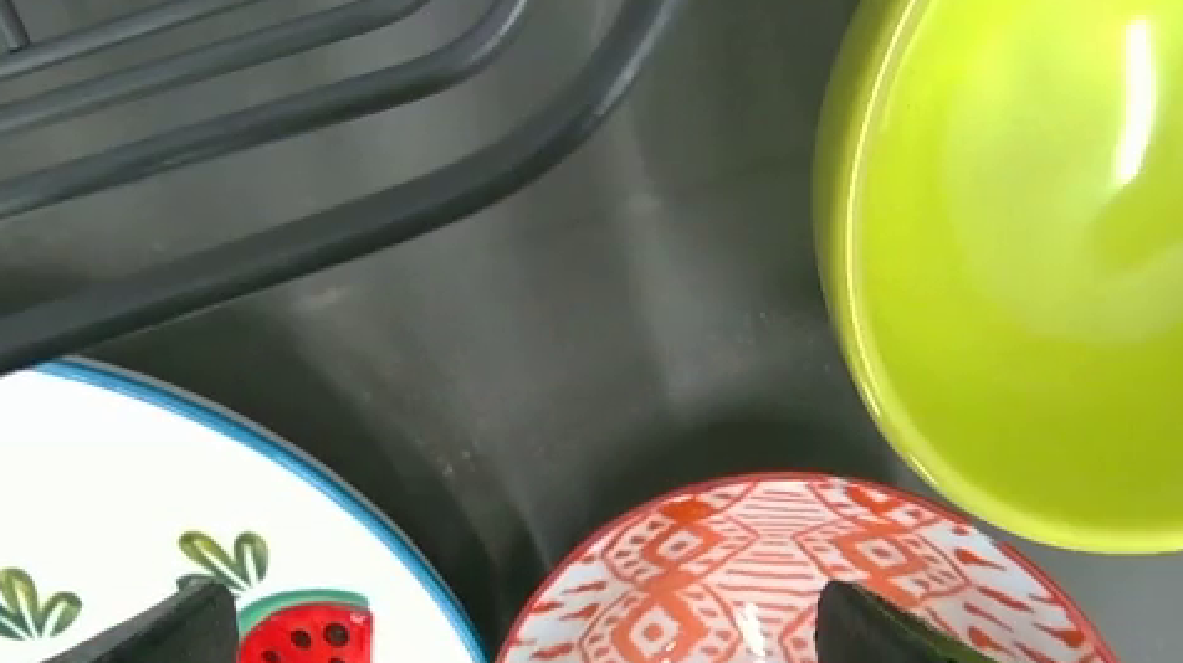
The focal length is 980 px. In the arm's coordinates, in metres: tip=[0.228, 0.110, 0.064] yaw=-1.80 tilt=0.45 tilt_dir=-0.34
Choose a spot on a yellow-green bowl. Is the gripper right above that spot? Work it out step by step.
Yellow-green bowl: pixel (1082, 150)
Where the gripper would land: (514, 459)
Error right in the image ≈ 0.100 m
Error up in the image ≈ 0.062 m
Image right, in the arm's axes = (cos(yaw), sin(yaw)) = (cos(-1.80), sin(-1.80)) = (-0.227, -0.974)
Image up, in the arm's axes = (-sin(yaw), cos(yaw)) = (0.974, -0.227)
Move = error right × image right + error up × image up = 0.100 × (-0.227, -0.974) + 0.062 × (0.974, -0.227) = (0.038, -0.111) m
Target = tip + move = (0.228, 0.110) + (0.038, -0.111) = (0.266, -0.001) m
Length of the move = √(0.038² + (-0.111)²) = 0.117 m
Lined up (within 0.02 m)? 0.117 ≥ 0.02, so no
